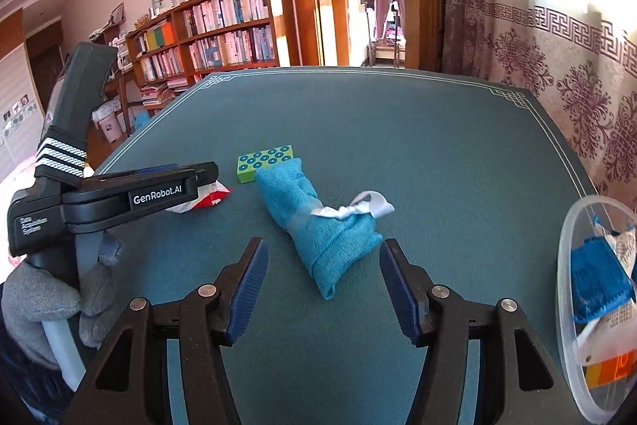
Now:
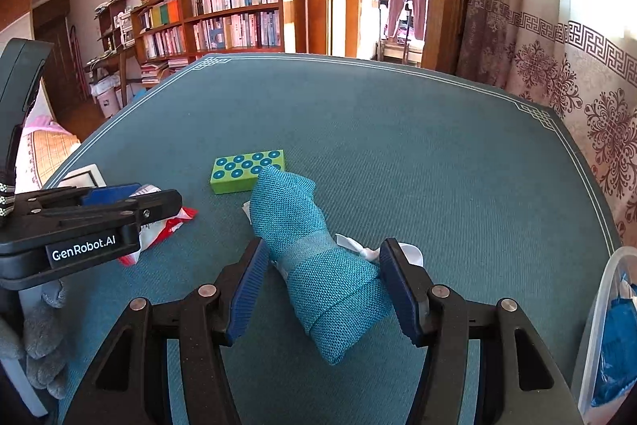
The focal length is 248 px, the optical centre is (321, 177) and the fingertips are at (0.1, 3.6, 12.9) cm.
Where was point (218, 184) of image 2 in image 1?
[243, 174]
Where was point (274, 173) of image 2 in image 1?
[285, 162]
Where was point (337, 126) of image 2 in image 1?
[332, 125]
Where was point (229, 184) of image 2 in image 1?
[252, 173]
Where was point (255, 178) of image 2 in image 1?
[271, 167]
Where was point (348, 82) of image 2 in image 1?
[340, 87]
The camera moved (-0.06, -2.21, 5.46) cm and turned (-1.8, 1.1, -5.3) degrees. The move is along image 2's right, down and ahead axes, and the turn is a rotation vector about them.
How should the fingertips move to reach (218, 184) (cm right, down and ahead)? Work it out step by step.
Same point in image 1: (243, 174)
Lens distortion: small
With the camera's turn undone = (243, 174) rotated by (1.8, -1.1, 5.3) degrees = (239, 159)
Shift in y = 159 - 184 = -25 px
Pixels from centre = 159 - 177 = -18 px
Depth = (focal length × move down - pixels from centre × move ahead) / shift = (248 × (-2.21) - (-18) × 5.46) / (-25) = (-548.08 - (-98.28)) / (-25) = -449.8 / (-25) = 18.0 cm
Right of the camera ≈ -8.0 cm
Down from the camera ≈ 0.6 cm
From the fingertips = (right, down, depth) - fingertips = (-8.0, 0.6, 18.0) - (0.1, 3.6, 12.9) = (-8.1, -3.0, 5.1) cm
Between the fingers? no
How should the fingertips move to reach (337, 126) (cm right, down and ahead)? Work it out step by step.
Same point in image 1: (332, 125)
Lens distortion: small
With the camera's turn undone = (332, 125) rotated by (1.8, -1.1, 5.3) degrees = (332, 118)
Shift in y = 118 - 126 = -8 px, too small to triangulate
Estimated depth ≈ 25.3 cm
Right of the camera = (x - centre x) × depth / focal length = (337 - 321) × 25.3 / 248 = 1.6 cm
Down from the camera = (y - centre y) × depth / focal length = (126 - 177) × 25.3 / 248 = -5.2 cm
From the fingertips = (right, down, depth) - fingertips = (1.6, -5.2, 25.3) - (0.1, 3.6, 12.9) = (1.5, -8.8, 12.4) cm
Between the fingers? no
